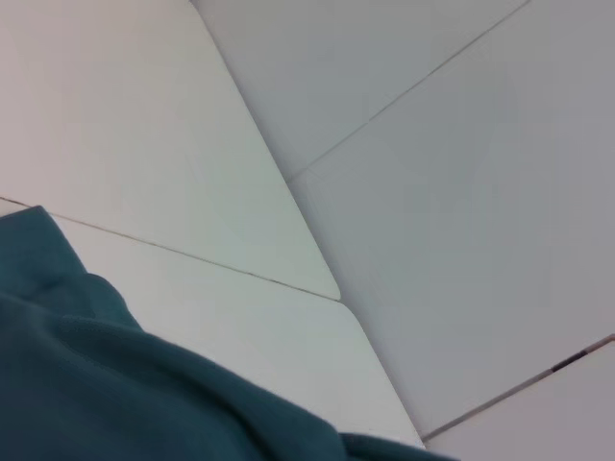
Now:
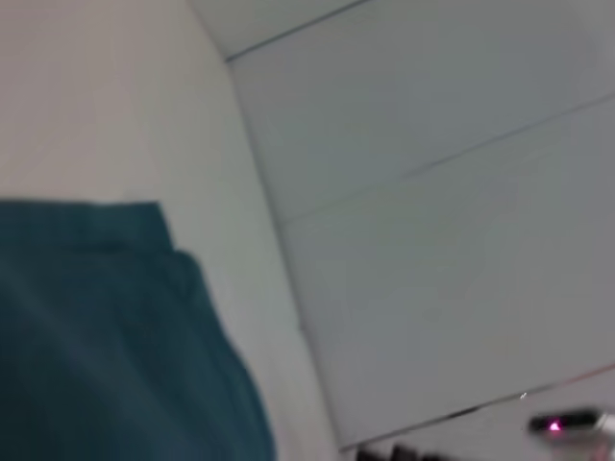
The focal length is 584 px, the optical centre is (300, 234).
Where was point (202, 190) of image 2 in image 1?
[151, 159]
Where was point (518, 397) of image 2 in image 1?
out of view
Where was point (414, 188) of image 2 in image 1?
[445, 80]
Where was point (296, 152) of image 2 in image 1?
[290, 77]
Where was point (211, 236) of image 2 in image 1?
[174, 218]
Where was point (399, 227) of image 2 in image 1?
[436, 135]
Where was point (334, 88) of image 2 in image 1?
out of view
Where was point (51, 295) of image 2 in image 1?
out of view
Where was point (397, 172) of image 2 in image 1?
[418, 66]
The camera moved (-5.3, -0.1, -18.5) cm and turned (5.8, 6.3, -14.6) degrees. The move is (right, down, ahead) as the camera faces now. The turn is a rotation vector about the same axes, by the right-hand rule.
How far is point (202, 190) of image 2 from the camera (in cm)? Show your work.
Same point in image 1: (151, 159)
Lens distortion: small
Corrected for the turn = (151, 159) rotated by (-5.8, -6.3, 14.6) degrees = (100, 172)
Parallax in x = 100 - 202 = -102 px
Pixels from centre = 100 - 300 = -200 px
Depth = (focal length × move right - pixels from centre × move ahead) / parallax = (584 × (-5.3) - (-200) × (-18.5)) / (-102) = (-3095.2 - 3700) / (-102) = -6795.2 / (-102) = 66.6 cm
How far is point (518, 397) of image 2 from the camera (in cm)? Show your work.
Same point in image 1: out of view, so can't triangulate
Depth by eye ≈ 75.6 cm
